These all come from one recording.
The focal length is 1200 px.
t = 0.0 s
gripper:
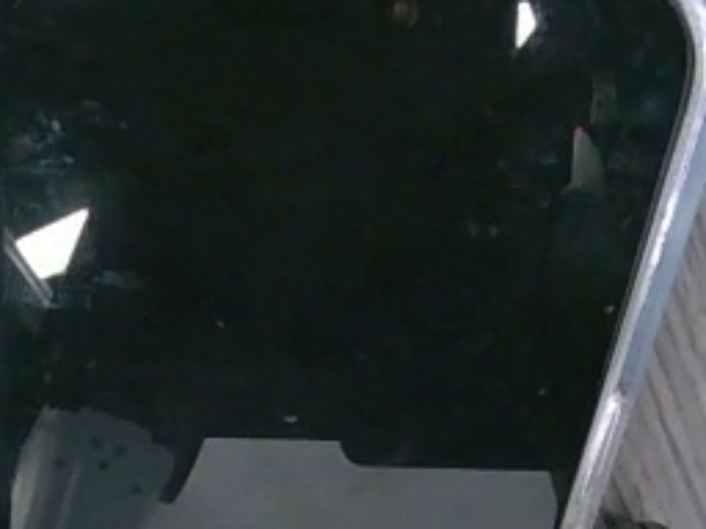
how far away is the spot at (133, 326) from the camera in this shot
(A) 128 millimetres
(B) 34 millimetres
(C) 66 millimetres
A
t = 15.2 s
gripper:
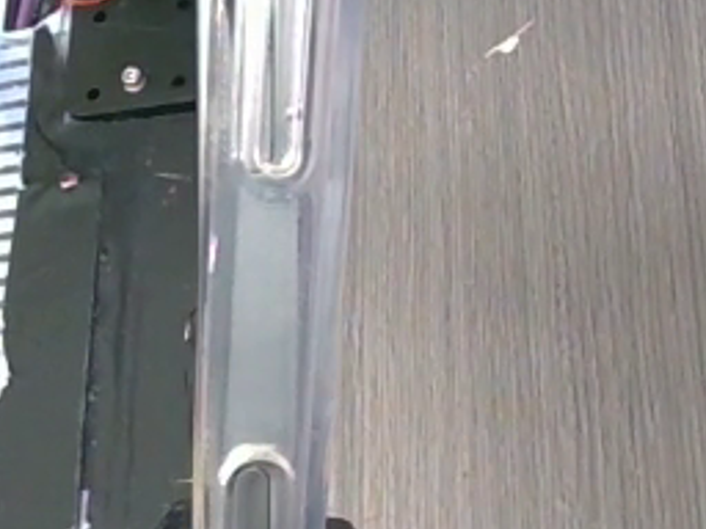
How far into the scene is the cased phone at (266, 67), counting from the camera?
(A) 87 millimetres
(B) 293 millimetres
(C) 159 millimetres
A
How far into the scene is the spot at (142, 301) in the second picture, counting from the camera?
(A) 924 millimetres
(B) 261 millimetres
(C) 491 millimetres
C
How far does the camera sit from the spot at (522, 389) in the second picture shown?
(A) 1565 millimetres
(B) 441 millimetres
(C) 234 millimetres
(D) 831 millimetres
B
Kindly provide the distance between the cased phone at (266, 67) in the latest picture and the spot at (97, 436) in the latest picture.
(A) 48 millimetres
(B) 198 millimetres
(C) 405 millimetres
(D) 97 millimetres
C
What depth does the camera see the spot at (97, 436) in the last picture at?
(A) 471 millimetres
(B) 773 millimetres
A
